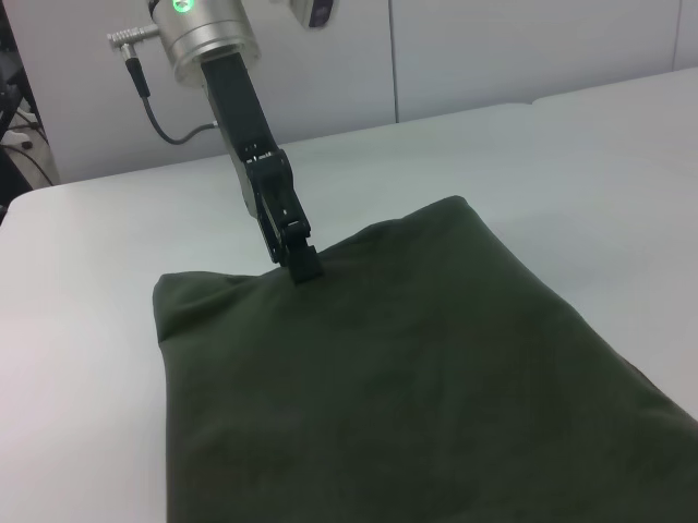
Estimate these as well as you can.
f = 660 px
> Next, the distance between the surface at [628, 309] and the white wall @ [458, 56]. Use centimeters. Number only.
48.7
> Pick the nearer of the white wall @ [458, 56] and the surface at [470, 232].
surface at [470, 232]
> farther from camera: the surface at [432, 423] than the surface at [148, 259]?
no
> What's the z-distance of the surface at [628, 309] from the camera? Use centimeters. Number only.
40.3
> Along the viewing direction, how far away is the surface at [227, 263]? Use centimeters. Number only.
51.5
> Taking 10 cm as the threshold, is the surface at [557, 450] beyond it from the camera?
yes
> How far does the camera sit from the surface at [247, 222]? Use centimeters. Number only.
57.9
